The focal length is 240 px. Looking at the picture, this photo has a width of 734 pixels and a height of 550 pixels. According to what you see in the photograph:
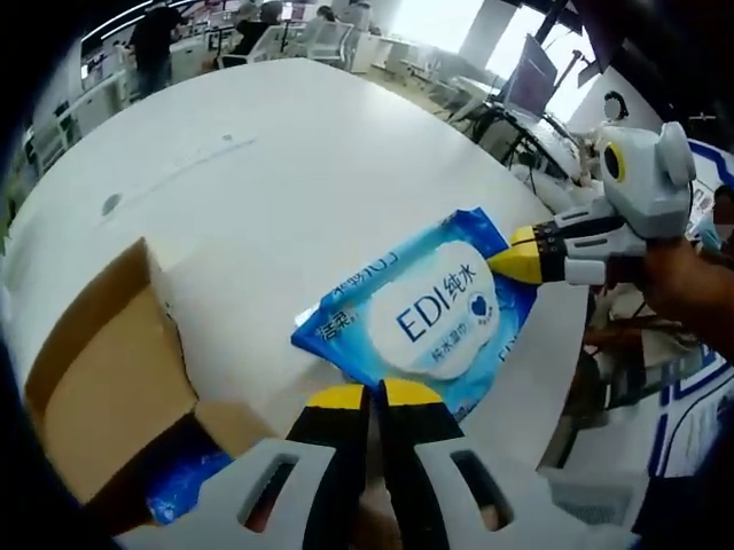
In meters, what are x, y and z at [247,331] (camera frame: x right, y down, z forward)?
(-0.103, 0.047, 0.170)

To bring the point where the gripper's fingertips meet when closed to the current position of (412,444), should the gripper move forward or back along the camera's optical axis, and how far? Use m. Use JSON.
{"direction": "back", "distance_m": 0.066}

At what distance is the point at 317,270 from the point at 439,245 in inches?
4.39

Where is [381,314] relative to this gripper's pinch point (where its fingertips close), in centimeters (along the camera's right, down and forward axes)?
(0.5, -2.8, 0.5)

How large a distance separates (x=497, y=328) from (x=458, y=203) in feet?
0.742

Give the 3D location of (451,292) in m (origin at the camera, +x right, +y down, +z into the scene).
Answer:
(0.049, 0.013, 0.152)

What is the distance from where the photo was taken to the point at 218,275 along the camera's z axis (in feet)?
0.606

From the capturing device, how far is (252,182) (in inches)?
9.76

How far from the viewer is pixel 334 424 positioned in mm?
72

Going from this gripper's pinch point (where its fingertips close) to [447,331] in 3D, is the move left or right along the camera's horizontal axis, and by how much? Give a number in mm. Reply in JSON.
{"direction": "right", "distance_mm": 47}

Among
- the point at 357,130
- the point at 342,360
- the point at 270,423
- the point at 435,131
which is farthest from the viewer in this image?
the point at 435,131

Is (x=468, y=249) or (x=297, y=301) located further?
(x=297, y=301)

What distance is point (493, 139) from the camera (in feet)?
6.078

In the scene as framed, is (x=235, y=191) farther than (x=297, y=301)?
Yes

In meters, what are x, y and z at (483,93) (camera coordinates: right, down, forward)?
(0.854, -1.429, 1.392)

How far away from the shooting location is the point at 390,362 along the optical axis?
12.0 centimetres

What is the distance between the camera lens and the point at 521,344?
0.238 metres

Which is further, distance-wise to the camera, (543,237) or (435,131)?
(435,131)

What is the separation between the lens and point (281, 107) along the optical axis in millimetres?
363

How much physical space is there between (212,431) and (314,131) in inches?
15.74

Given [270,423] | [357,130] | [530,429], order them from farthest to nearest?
1. [357,130]
2. [530,429]
3. [270,423]

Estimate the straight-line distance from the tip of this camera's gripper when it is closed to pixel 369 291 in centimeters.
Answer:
4.1

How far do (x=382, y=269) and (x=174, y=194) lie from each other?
10.95 inches

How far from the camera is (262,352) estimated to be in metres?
0.166

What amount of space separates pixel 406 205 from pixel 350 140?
15.7 centimetres

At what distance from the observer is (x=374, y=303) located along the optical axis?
0.427 feet

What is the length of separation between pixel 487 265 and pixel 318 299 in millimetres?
143
